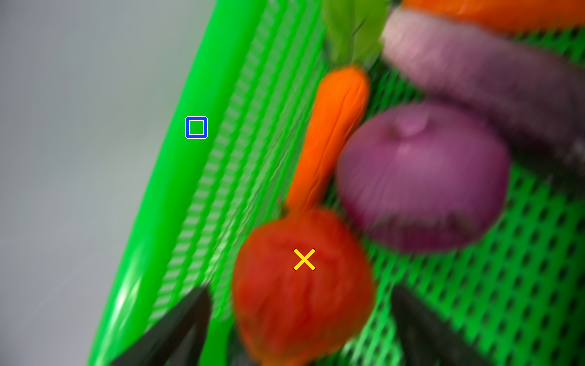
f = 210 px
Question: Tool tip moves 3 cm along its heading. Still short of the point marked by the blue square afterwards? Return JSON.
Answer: {"estimate": true}

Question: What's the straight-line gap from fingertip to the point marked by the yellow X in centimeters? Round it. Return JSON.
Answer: {"estimate_cm": 2}

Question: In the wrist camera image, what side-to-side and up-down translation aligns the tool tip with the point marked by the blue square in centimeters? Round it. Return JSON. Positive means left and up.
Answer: {"left_cm": 5, "up_cm": 6}

